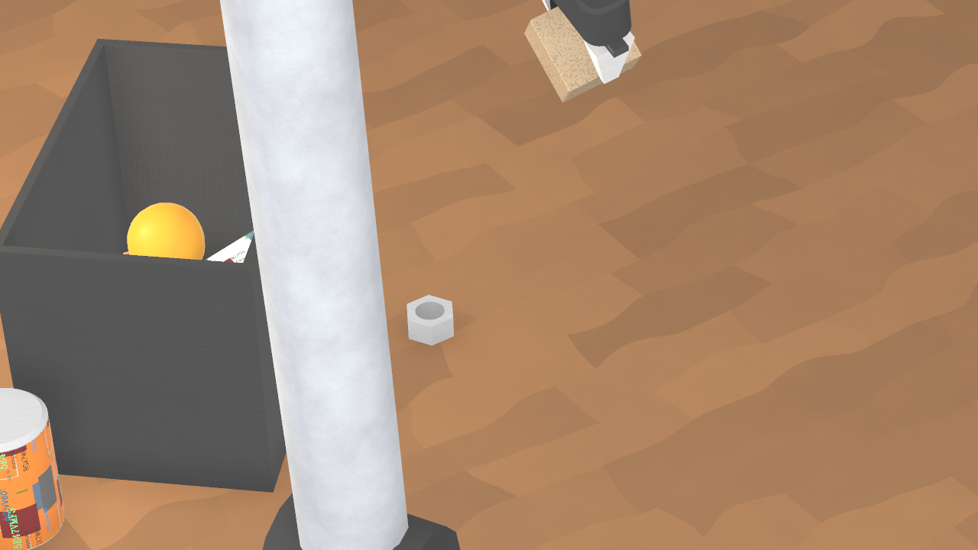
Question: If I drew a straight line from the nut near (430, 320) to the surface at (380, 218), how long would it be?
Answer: 0.18 m

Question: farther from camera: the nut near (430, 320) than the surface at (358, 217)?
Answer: Yes

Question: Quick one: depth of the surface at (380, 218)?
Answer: 2.29 m

